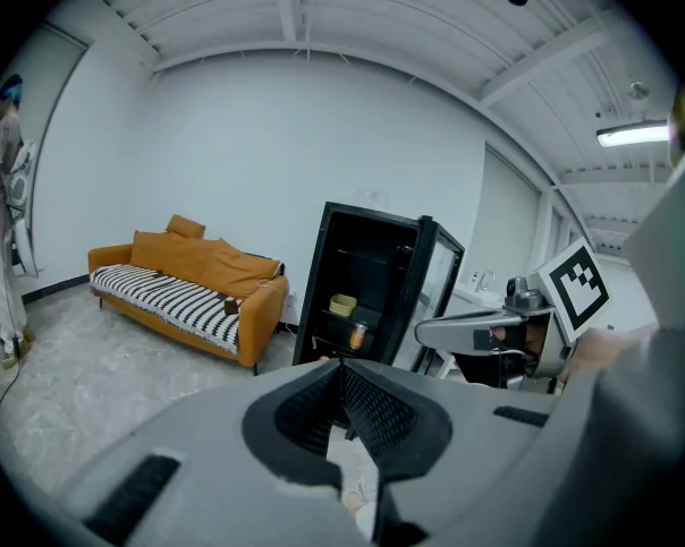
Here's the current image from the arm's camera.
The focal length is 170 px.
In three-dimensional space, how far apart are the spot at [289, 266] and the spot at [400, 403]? Close to 134.4 cm.
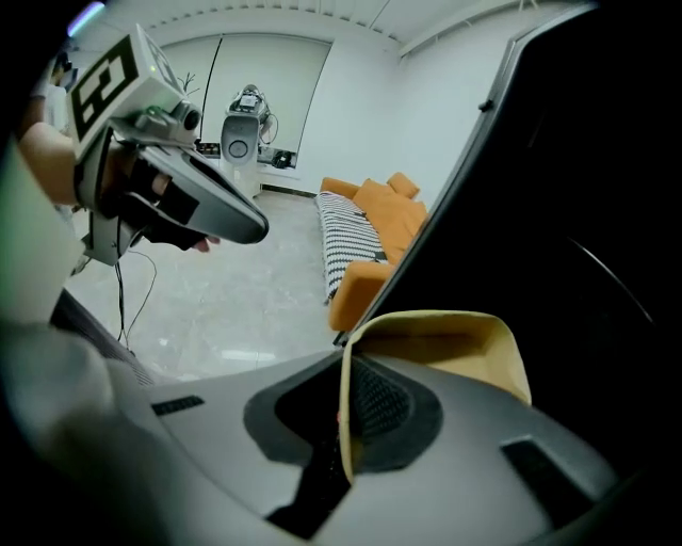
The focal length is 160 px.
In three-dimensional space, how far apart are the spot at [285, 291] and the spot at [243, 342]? Close to 41.6 cm.
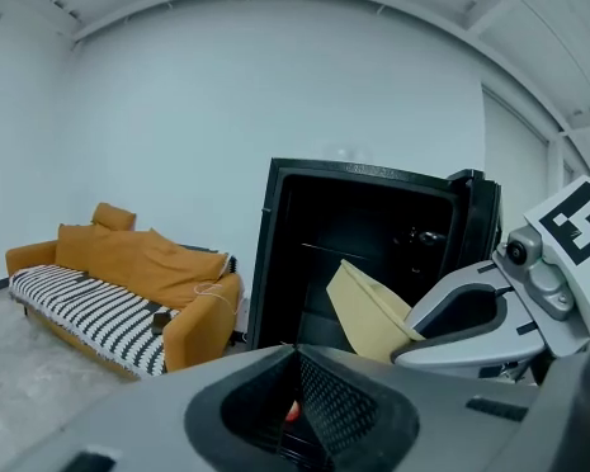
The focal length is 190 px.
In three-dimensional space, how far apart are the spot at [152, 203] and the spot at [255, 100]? Close to 92.3 cm.
